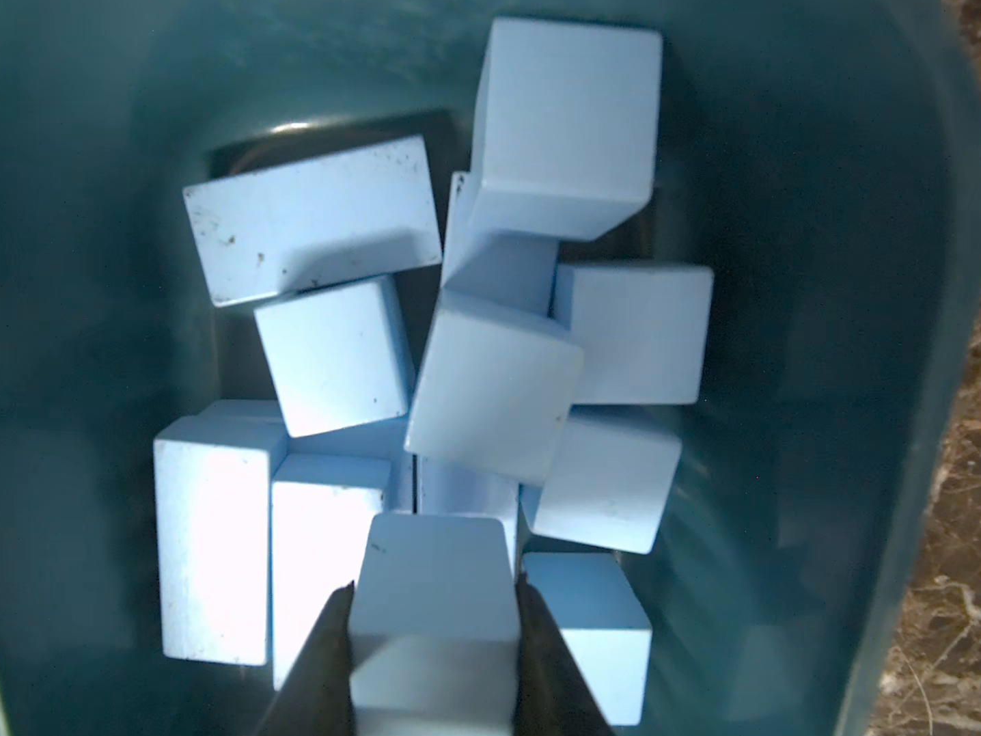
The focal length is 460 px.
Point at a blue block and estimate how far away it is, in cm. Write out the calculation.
Pixel: (334, 331)
Opposite edges: (322, 290), (353, 425)
Size in pixels = √((353 - 322)² + (425 - 290)²) = 139 px
True size ≈ 3.1 cm
Depth = focal length · true size / size in pixels = 460 · 3.1 / 139 = 10.3 cm
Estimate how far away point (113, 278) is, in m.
0.105
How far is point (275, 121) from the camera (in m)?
0.118
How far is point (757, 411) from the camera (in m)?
0.102
